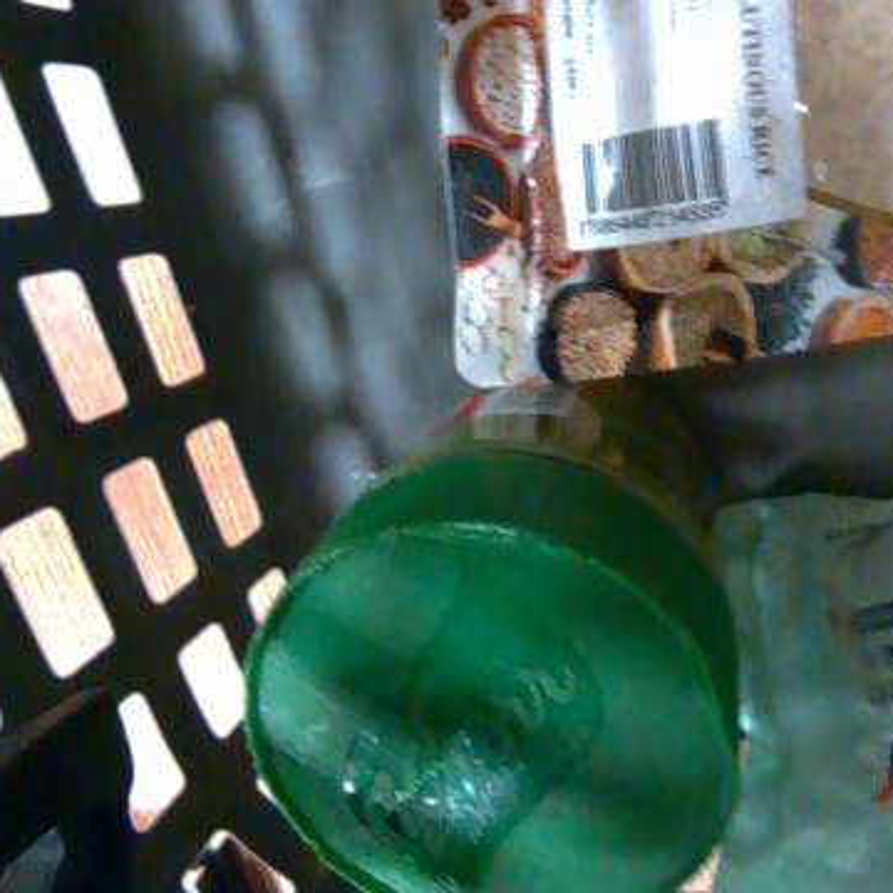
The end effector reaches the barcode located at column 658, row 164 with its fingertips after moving 2.2 cm right, 5.7 cm up and 5.7 cm forward.
